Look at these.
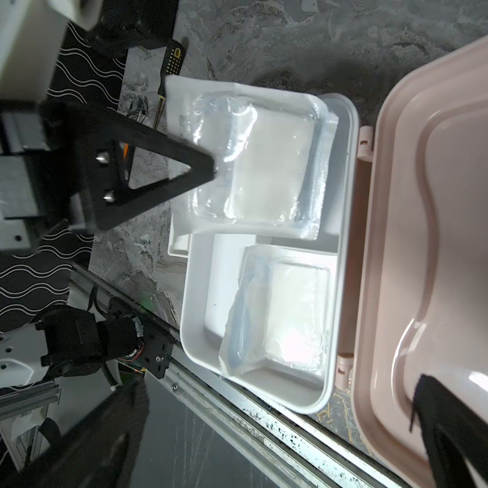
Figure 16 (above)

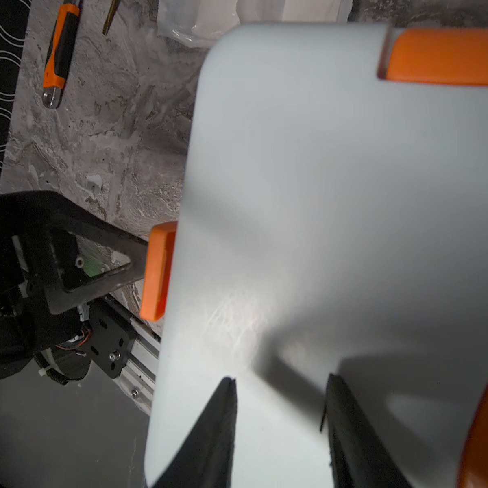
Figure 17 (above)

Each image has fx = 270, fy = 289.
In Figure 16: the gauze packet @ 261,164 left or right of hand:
left
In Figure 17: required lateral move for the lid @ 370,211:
right
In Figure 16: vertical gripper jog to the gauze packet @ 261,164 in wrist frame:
45 mm up
